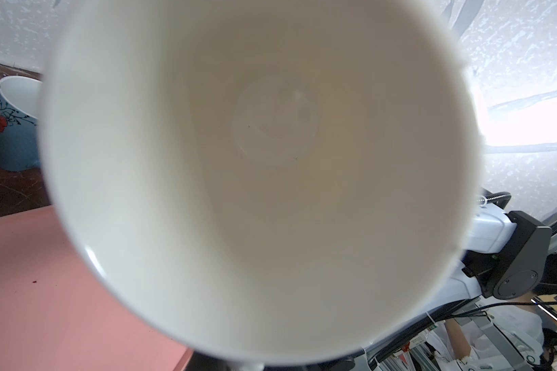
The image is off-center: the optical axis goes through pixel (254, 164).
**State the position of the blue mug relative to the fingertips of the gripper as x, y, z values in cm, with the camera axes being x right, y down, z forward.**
(-27.9, -11.6, 17.3)

